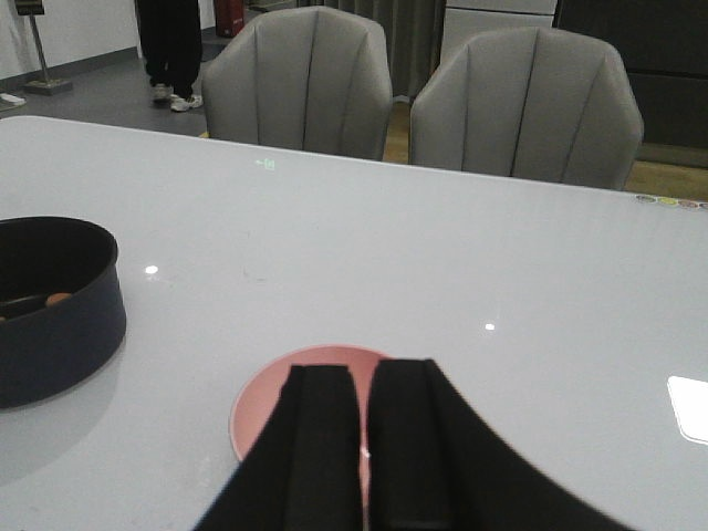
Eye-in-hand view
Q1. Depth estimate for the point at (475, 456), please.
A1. About 8.0 centimeters.

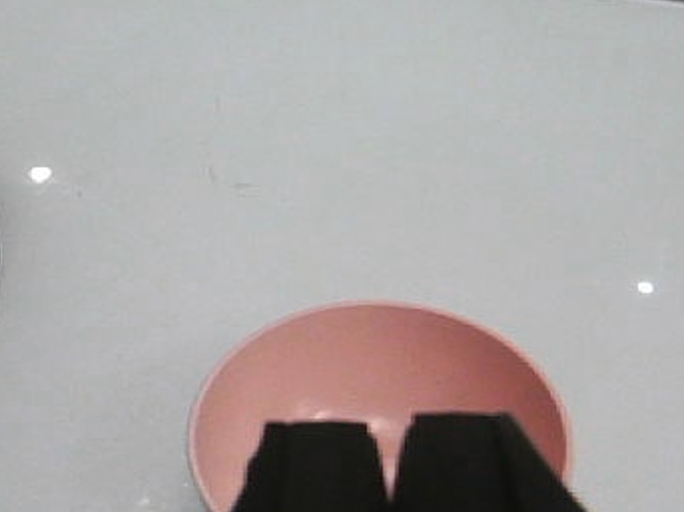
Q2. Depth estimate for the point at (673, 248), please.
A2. About 53.9 centimeters.

